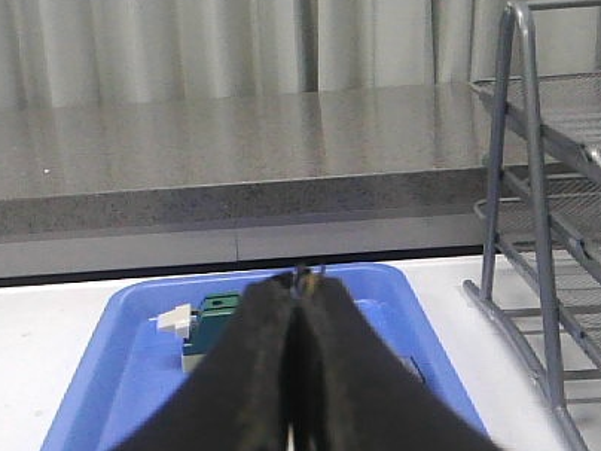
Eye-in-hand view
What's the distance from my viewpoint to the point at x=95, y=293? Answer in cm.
73.5
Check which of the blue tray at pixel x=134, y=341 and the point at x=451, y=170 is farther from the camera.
point at x=451, y=170
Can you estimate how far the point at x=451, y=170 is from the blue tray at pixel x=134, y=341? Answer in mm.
349
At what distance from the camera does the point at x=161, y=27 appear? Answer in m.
1.250
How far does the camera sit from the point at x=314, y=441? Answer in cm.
9.3
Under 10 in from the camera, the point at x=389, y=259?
no
